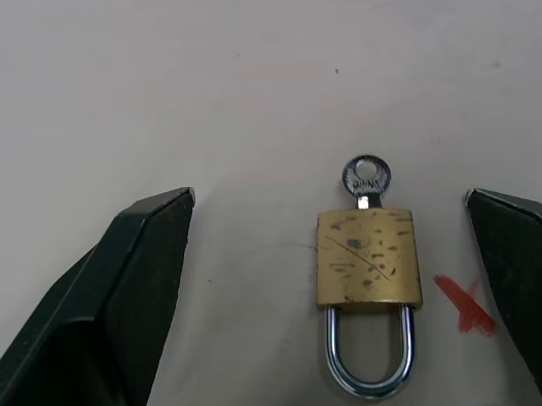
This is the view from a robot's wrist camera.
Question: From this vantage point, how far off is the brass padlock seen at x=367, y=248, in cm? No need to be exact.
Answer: 9 centimeters

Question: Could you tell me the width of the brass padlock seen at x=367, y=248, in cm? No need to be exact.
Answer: 2 centimeters

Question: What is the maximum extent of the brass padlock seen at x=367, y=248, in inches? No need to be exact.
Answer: 2 inches

